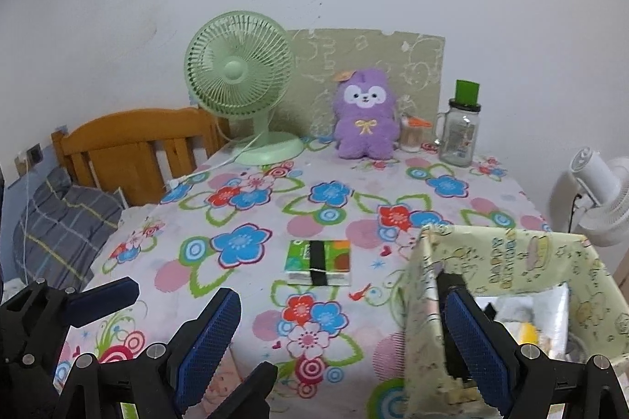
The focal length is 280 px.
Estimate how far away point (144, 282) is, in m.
0.298
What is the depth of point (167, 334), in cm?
24.1
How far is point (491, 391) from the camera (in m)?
0.064
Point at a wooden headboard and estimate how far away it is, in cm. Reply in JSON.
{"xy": [115, 142], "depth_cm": 71.9}
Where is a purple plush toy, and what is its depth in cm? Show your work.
Pixel: (366, 129)
Endpoints: (335, 114), (394, 113)
Apparent span = √((394 − 335)² + (114 − 113)²) = 59 px
Actual span ≈ 12.9 cm
Distance from the camera = focal length × actual span / apparent span = 280 × 12.9 / 59 = 61.2 cm
